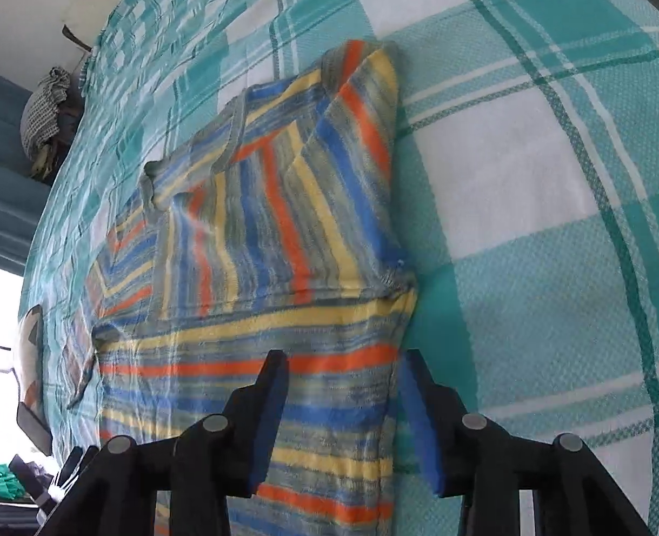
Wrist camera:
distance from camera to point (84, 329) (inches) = 15.6
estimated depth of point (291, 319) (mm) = 183
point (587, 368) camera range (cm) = 9.8
